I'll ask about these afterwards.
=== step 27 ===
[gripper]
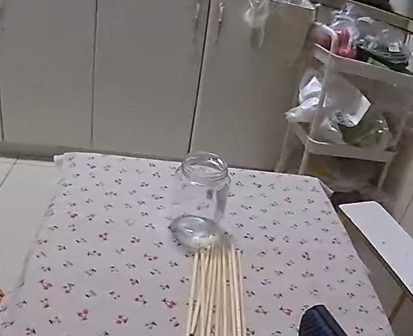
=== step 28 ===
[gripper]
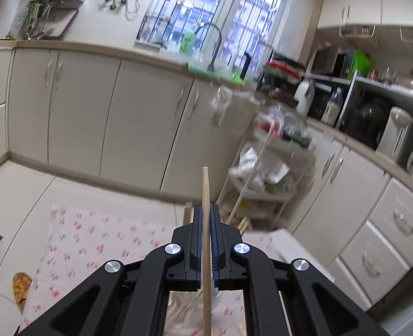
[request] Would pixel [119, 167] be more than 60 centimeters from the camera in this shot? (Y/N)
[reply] Y
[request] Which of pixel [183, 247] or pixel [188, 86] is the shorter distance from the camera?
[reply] pixel [183, 247]
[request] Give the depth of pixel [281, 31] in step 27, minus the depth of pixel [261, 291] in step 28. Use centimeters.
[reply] 111.8
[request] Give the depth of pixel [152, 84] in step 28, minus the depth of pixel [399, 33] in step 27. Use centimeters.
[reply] -44.7
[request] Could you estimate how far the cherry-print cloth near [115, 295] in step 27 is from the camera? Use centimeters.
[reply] 47.0
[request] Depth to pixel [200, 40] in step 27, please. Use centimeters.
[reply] 129.5
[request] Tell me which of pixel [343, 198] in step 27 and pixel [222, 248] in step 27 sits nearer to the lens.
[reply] pixel [222, 248] in step 27
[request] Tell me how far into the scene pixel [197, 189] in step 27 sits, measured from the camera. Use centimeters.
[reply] 54.9
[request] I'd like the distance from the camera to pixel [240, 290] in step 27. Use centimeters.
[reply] 51.9
